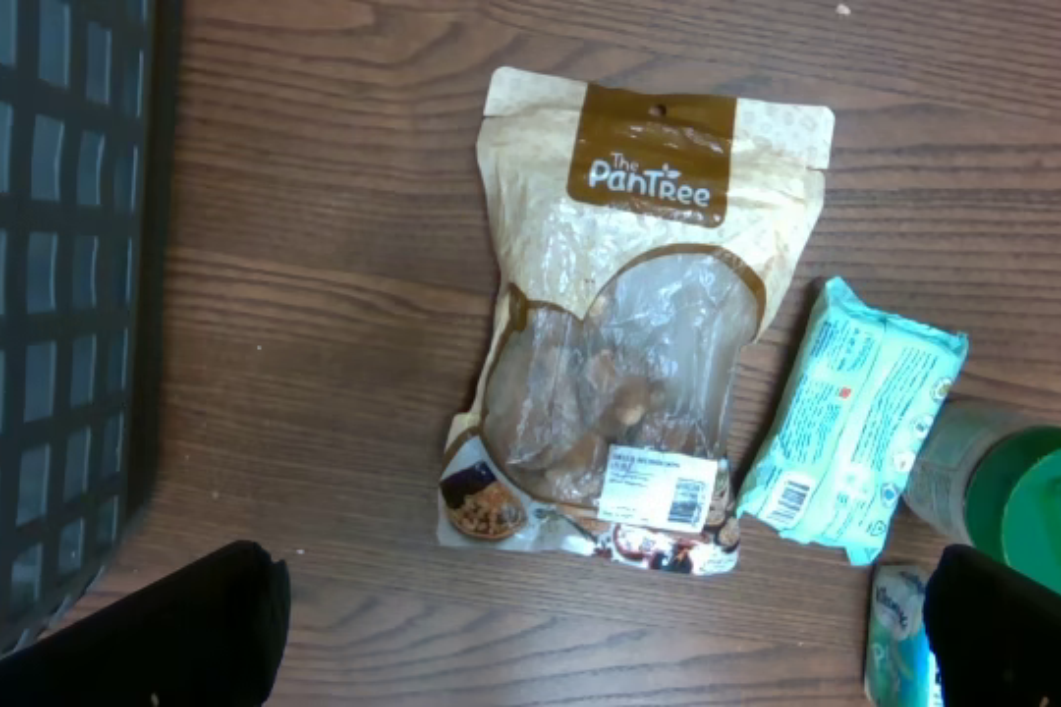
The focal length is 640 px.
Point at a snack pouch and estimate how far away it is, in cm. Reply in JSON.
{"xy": [655, 189], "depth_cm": 27.8}
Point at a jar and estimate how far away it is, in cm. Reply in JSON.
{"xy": [1040, 493], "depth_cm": 24.3}
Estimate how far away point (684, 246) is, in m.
0.279
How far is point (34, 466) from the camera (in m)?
0.212
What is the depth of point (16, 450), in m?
0.203
